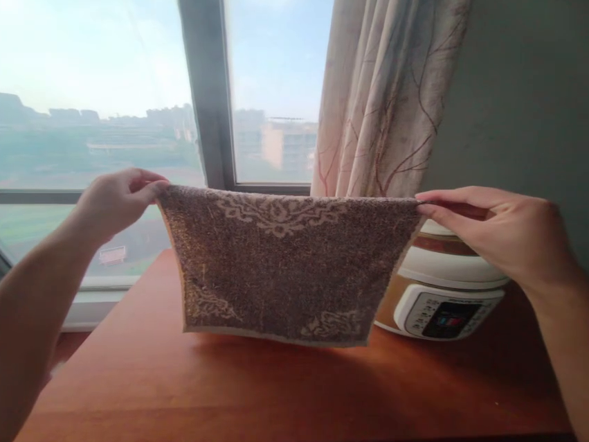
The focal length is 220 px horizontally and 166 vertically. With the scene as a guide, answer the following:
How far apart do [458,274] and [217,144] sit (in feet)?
2.182

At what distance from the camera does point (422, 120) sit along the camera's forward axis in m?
0.506

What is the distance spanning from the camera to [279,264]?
32.3cm

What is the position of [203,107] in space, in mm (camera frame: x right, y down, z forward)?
(-247, -406, 548)

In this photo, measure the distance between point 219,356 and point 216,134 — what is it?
679 millimetres

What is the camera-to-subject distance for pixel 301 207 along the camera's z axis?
258mm

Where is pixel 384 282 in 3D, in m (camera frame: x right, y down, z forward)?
(0.115, 0.105, 0.301)

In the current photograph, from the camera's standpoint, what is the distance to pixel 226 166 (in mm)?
673

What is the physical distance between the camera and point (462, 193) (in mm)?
217

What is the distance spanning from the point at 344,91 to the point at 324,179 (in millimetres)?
307

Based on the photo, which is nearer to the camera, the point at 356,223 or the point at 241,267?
the point at 356,223

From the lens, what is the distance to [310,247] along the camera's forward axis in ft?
0.972

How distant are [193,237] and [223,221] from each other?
0.063 metres

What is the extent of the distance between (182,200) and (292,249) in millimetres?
167

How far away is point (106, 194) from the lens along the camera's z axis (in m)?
0.196

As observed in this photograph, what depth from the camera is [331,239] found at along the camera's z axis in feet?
0.935

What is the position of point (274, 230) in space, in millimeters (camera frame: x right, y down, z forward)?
(-27, 17, 285)

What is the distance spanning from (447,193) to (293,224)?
0.166m

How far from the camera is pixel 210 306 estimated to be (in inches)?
14.99
